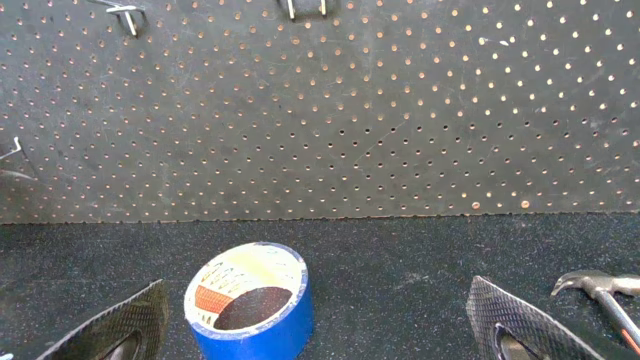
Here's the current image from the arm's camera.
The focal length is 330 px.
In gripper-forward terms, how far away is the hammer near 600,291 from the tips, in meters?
0.109
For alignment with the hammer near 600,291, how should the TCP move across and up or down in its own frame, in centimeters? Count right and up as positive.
[+21.1, -11.5]
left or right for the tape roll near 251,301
left
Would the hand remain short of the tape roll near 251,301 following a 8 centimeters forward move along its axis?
Yes
